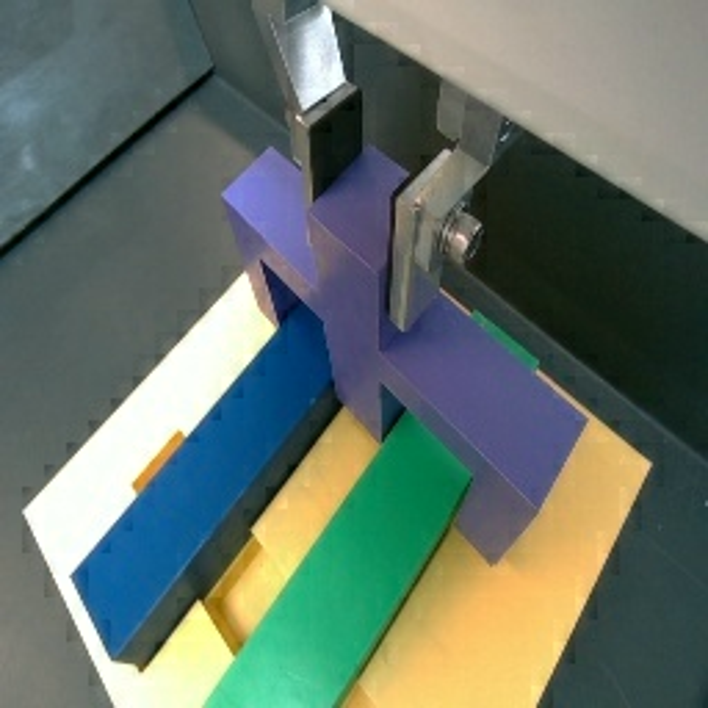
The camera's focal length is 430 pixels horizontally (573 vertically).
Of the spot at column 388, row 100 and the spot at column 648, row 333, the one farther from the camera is the spot at column 388, row 100.
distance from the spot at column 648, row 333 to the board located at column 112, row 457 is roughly 12 inches
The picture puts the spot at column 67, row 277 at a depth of 14 inches.
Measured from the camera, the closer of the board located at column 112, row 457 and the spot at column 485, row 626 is the spot at column 485, row 626.
